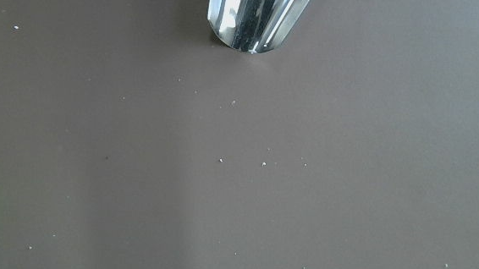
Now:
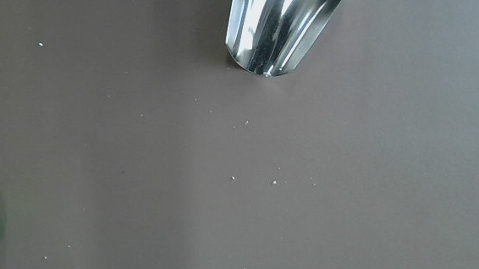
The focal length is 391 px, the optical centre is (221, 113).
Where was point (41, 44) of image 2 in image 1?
[16, 27]
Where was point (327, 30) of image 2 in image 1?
[314, 2]
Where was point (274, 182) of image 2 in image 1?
[264, 163]
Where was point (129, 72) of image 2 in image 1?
[110, 53]
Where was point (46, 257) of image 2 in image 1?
[30, 247]
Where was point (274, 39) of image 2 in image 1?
[258, 14]
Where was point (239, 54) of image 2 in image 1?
[223, 31]
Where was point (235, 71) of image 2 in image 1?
[220, 49]
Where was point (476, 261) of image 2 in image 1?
[475, 239]
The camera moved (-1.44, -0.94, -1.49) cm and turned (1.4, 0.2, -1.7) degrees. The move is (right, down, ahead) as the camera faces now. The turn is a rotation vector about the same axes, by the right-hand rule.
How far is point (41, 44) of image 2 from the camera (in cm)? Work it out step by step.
Same point in image 1: (16, 27)
Lens distortion: small
Without the rotation = (16, 27) rotated by (-1.4, -0.2, 1.7) degrees = (18, 31)
Disparity in x = 18 − 41 = -23 px
Pixels from centre = 18 − 221 = -203 px
Depth = (focal length × move right − pixels from centre × move ahead) ÷ disparity = (391 × (-1.44) − (-203) × (-1.49)) ÷ (-23) = (-563.04 − 302.47) ÷ (-23) = -865.51 ÷ (-23) = 37.6 cm
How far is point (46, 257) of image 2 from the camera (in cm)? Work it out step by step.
Same point in image 1: (30, 247)
Lens distortion: small
Without the rotation = (30, 247) rotated by (-1.4, -0.2, 1.7) degrees = (23, 252)
Disparity in x = 23 − 46 = -23 px
Pixels from centre = 23 − 221 = -198 px
Depth = (focal length × move right − pixels from centre × move ahead) ÷ disparity = (391 × (-1.44) − (-198) × (-1.49)) ÷ (-23) = (-563.04 − 295.02) ÷ (-23) = -858.06 ÷ (-23) = 37.3 cm
